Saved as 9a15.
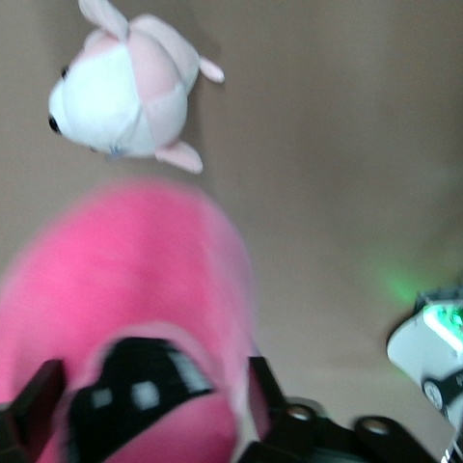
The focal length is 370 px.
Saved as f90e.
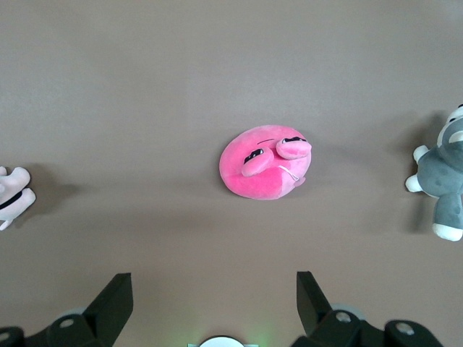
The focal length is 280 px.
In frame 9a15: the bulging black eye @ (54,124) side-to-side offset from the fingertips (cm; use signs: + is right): -9.1
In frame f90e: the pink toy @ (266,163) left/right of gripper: right
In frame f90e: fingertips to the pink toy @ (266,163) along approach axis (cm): 32.4
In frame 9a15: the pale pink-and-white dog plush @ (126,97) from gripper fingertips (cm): 19.8
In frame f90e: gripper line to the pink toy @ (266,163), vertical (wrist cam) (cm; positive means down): -4.1
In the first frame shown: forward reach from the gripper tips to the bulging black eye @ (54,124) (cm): 15.7
